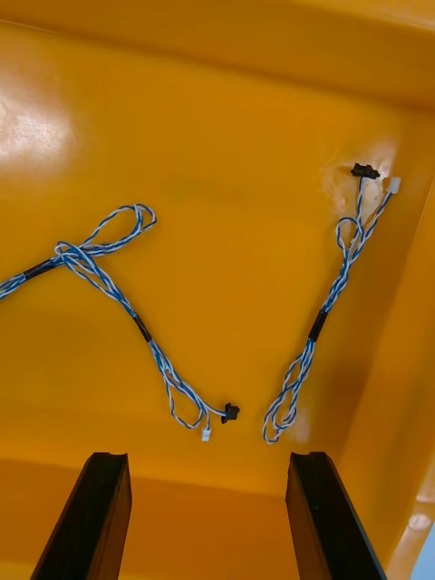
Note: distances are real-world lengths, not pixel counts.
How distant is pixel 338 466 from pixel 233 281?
156 millimetres

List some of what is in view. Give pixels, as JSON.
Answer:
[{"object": "cables", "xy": [318, 323]}]

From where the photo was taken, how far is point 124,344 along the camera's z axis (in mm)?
225

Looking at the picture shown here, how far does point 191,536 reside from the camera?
0.22 m

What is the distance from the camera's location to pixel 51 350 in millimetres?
226

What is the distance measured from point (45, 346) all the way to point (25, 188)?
9.7 centimetres

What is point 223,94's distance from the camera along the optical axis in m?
0.19

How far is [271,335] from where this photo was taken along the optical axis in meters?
0.23

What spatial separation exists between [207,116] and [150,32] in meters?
0.05

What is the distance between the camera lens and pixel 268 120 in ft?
0.64

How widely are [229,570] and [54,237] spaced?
0.22 meters

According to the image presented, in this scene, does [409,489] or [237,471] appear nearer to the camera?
[409,489]

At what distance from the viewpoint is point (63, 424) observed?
240 mm

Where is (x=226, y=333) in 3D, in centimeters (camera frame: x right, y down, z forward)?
(1.0, 2.8, 22.5)

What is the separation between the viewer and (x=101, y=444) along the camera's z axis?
0.803 feet

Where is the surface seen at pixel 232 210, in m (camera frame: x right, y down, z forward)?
(0.013, -0.045, 0.205)

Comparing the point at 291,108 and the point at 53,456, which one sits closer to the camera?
the point at 291,108
